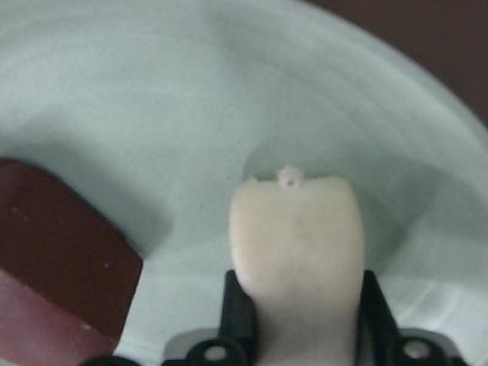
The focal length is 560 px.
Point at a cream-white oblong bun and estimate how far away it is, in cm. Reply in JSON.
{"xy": [294, 236], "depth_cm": 14.0}
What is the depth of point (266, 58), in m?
0.131
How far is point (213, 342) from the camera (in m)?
0.115
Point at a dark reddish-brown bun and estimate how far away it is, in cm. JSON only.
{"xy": [23, 254], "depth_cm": 14.2}
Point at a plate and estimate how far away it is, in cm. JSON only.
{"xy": [169, 55], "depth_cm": 13.3}
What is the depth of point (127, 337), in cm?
21.6
